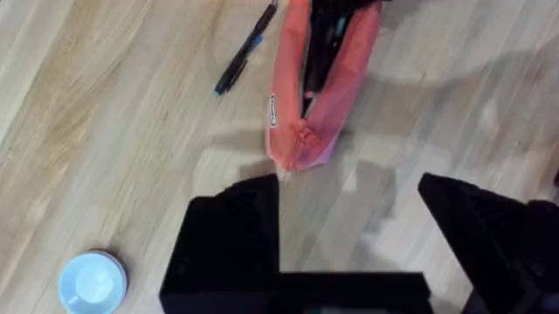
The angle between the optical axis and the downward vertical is 2°.
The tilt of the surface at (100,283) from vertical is 87°.
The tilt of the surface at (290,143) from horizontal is 66°.
